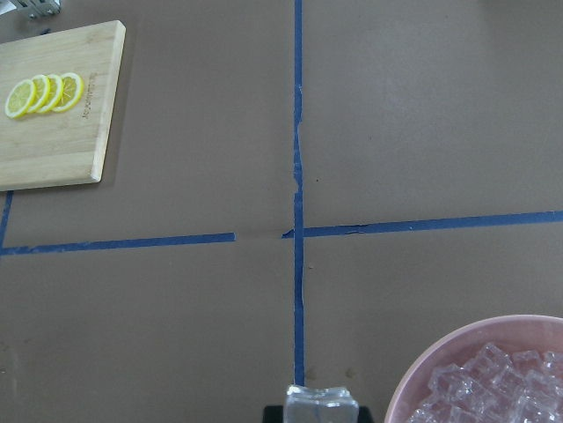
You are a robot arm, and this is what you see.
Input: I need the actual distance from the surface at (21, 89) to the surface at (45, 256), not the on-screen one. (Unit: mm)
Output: 249 millimeters.
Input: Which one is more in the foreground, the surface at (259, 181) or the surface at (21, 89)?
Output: The surface at (259, 181).
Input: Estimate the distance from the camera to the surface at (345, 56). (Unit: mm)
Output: 485 millimeters.
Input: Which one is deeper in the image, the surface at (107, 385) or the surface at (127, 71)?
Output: The surface at (127, 71).
